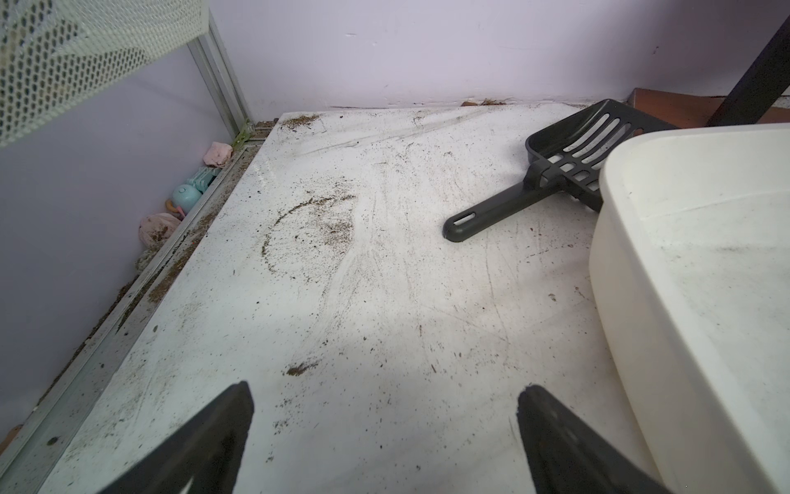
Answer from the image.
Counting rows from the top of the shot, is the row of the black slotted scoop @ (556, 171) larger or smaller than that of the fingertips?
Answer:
Smaller
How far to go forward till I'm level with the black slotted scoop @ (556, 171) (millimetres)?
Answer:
183 millimetres
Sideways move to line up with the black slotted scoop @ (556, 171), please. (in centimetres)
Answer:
Right: 14.8 centimetres
